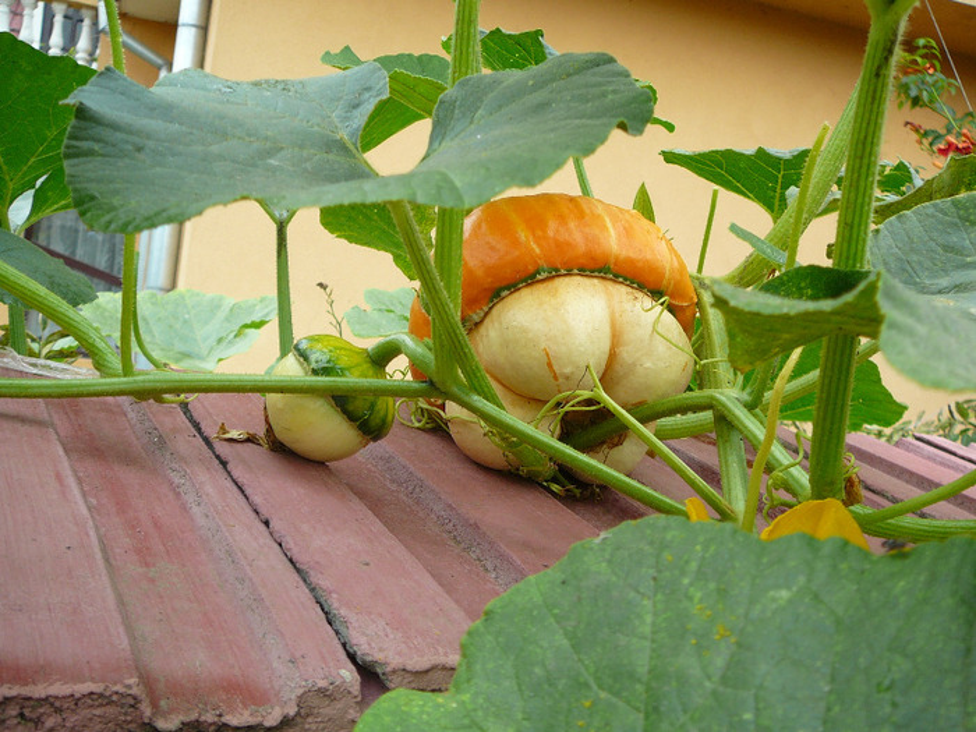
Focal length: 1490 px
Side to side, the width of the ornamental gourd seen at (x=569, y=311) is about 195 millimetres.
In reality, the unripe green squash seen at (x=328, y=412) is 89 millimetres wide.
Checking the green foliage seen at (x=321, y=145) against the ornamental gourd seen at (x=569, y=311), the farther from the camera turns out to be the ornamental gourd.
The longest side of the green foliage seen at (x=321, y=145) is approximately 294 millimetres.
